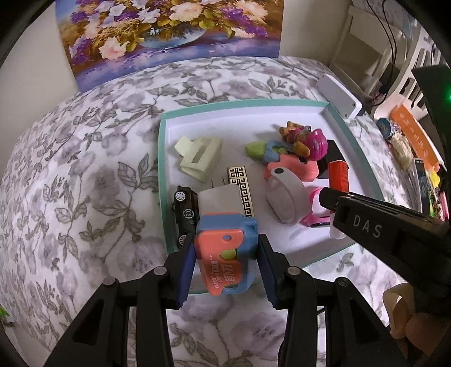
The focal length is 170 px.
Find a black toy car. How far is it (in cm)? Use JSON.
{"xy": [185, 205], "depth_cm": 16.6}
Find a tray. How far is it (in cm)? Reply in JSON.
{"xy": [241, 122], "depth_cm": 24.7}
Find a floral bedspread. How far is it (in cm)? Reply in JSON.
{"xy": [80, 218], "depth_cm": 18.8}
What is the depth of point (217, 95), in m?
0.28
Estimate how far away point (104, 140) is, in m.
0.24
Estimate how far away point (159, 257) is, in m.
0.18
